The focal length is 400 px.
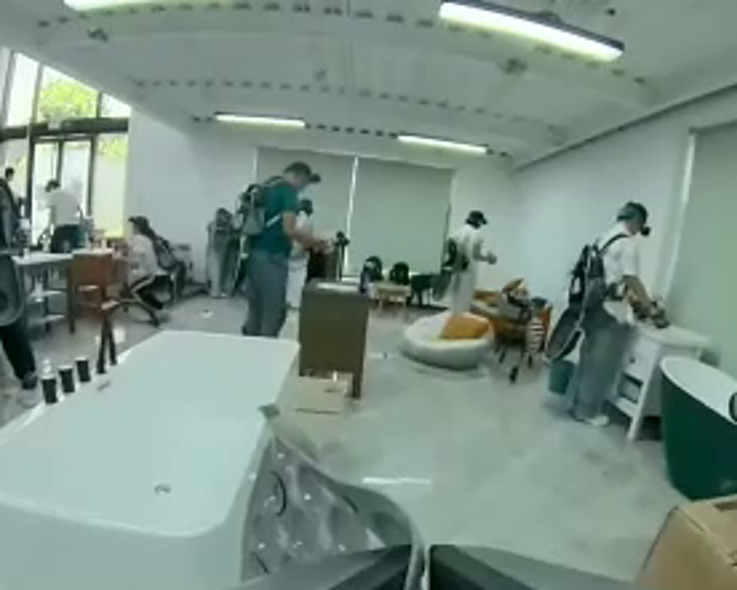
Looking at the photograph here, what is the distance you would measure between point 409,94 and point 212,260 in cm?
332.3

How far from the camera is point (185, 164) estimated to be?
5.259 metres

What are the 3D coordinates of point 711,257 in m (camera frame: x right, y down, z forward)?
(2.693, -0.381, 2.565)

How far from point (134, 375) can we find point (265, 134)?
4.583 metres

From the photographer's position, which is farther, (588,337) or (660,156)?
(660,156)

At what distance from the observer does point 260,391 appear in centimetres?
138.3

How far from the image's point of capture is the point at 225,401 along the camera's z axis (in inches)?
50.02

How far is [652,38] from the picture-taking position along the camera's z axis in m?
2.281

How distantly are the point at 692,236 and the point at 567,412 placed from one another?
1871 mm

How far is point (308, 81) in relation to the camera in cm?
449.7

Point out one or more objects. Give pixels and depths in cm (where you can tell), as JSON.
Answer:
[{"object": "mat", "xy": [319, 516]}, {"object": "bathtub", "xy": [129, 471], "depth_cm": 83.0}]

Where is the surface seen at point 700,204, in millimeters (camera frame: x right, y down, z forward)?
(2738, -851, 2731)

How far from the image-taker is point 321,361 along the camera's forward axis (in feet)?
9.082

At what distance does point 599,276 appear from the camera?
2.537 metres

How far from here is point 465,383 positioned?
3384mm

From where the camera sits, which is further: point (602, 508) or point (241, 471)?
point (602, 508)

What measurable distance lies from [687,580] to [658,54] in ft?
11.289

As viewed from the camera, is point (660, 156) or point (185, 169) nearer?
point (660, 156)
